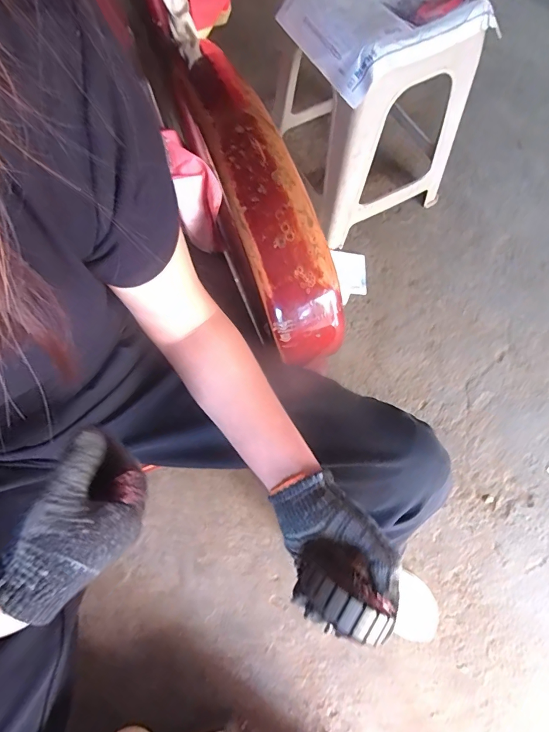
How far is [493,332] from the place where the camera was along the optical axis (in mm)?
993

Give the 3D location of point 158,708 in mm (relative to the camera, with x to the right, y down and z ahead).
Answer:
(-225, 661, 764)

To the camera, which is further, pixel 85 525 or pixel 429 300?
pixel 429 300

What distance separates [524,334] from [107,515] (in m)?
1.022

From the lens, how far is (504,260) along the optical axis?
3.440ft

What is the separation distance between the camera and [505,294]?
102.9cm

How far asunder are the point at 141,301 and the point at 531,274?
1059mm

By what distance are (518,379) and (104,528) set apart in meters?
0.968

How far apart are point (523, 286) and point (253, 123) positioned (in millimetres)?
883

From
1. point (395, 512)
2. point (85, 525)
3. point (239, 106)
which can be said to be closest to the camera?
point (85, 525)

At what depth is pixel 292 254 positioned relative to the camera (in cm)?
41.8

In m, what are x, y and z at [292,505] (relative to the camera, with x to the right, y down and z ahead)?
(0.017, 0.130, 0.368)

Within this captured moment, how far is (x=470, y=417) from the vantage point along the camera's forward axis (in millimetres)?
941

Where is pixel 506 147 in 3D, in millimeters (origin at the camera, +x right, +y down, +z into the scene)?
(680, -639, 1158)

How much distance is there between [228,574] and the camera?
0.817m

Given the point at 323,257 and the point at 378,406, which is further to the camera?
the point at 378,406

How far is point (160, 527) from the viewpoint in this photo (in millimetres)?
852

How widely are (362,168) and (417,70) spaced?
216 mm

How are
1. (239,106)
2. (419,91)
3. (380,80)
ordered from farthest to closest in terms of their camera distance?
(419,91), (380,80), (239,106)

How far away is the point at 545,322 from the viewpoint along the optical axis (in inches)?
37.99

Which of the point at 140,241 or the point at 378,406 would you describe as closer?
the point at 140,241

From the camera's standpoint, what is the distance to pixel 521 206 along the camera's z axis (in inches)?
43.27

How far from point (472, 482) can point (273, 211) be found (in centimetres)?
75.6
